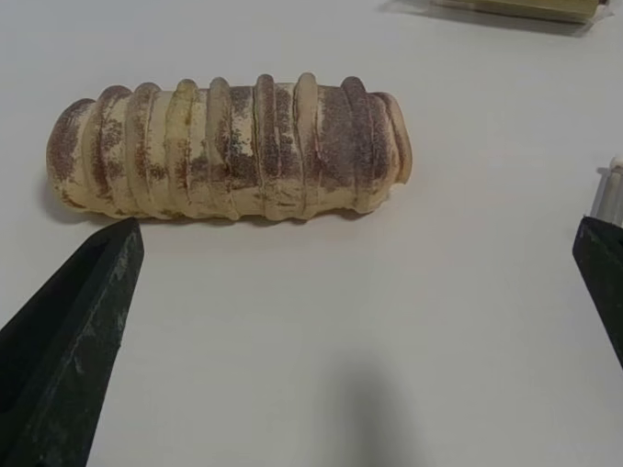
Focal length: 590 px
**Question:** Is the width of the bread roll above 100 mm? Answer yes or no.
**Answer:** no

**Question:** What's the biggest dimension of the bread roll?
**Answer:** about 172 mm

